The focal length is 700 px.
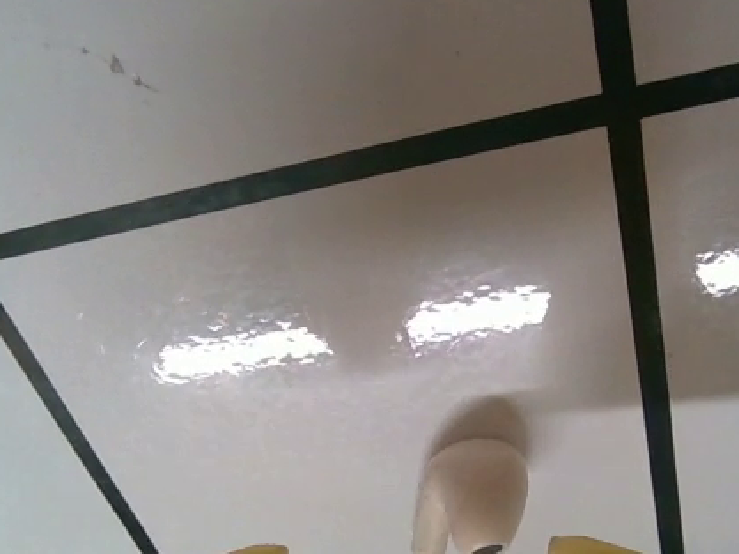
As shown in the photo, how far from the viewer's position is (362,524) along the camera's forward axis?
126 mm

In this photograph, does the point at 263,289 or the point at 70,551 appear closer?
the point at 263,289

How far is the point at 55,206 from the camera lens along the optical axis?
0.342 ft

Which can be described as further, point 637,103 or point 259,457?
point 259,457

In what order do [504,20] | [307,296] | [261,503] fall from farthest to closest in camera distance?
[261,503], [307,296], [504,20]

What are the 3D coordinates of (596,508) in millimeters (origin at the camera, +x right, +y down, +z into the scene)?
(38, 39, 115)

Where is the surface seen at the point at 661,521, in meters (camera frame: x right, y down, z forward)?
(0.050, 0.041, 0.114)

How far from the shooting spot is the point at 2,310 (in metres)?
0.12

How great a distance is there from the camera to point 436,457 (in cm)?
11.3

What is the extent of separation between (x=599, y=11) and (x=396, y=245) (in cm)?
3.9

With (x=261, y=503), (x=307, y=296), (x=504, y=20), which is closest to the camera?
(x=504, y=20)

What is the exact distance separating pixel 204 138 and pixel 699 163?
0.208 feet

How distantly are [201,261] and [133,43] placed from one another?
31 millimetres

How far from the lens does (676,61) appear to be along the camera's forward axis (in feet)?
0.26

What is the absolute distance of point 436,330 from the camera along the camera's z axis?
103mm

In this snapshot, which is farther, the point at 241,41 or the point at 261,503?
the point at 261,503

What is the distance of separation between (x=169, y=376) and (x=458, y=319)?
0.05m

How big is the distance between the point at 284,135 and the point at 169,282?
3.1 cm

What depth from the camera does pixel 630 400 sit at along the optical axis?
4.06 inches

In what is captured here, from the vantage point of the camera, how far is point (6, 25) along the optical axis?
93 millimetres

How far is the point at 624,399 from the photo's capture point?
10.3cm

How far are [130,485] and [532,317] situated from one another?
8.3cm

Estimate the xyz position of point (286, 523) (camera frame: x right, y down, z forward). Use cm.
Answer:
(-1.6, 4.6, 12.9)
